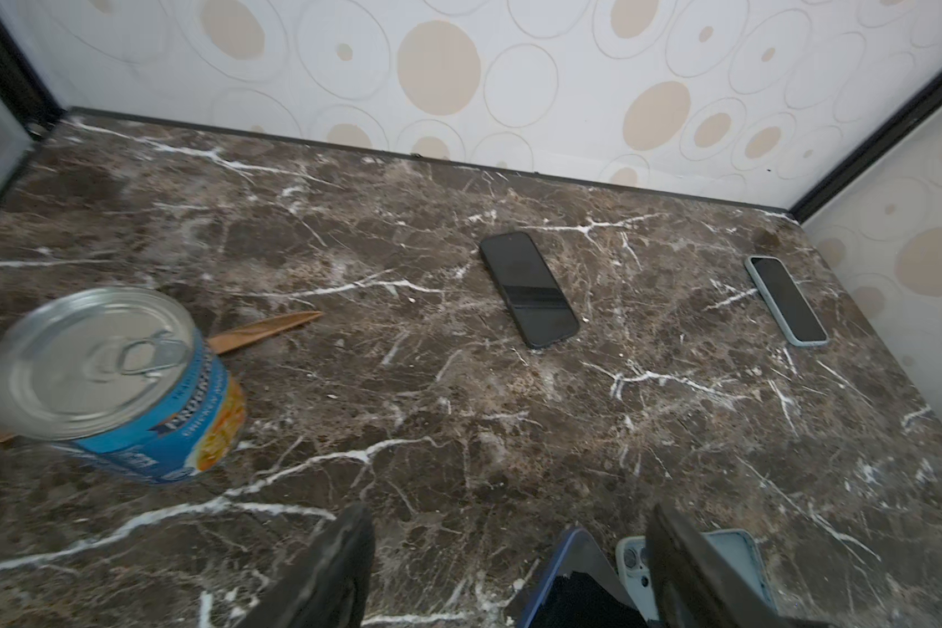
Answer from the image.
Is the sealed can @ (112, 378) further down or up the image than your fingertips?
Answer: The sealed can @ (112, 378) is further up in the image.
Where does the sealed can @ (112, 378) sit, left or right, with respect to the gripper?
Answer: Left, no doubt.
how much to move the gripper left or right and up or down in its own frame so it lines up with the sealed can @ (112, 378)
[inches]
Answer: Go 8.3 inches to the left and 1.2 inches down.
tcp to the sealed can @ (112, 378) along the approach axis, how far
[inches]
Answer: 4.2 inches more.
